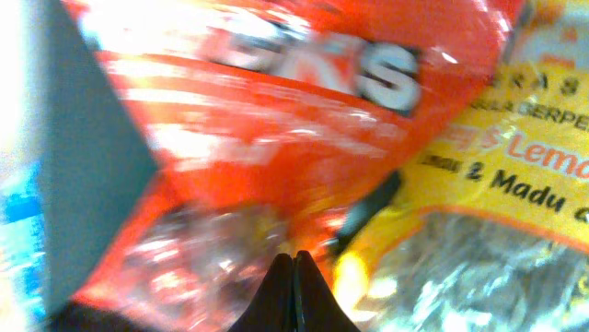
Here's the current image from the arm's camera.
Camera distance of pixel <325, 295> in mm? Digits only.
68
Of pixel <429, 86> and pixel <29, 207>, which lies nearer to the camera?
pixel <429, 86>
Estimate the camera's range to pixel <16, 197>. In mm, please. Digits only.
205
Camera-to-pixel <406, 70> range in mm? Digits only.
79
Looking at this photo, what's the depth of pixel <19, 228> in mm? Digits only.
204
